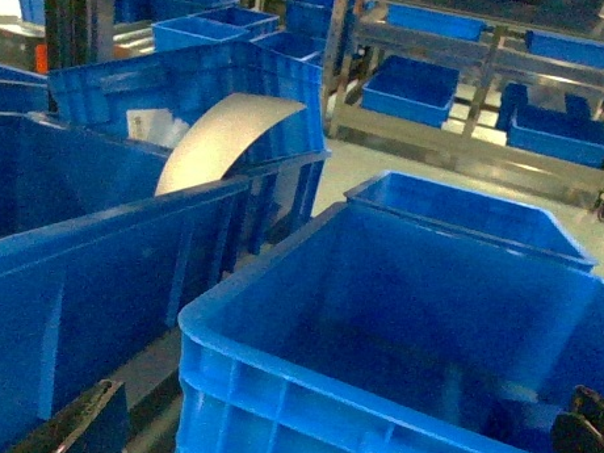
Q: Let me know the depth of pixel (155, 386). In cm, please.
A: 45.9 centimeters
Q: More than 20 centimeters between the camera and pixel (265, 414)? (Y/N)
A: Y
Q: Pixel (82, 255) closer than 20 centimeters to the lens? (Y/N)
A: N
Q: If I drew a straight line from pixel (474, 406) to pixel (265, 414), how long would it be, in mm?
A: 398 millimeters
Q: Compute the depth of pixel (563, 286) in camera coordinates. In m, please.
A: 0.606 meters
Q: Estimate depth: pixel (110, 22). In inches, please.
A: 40.8 inches
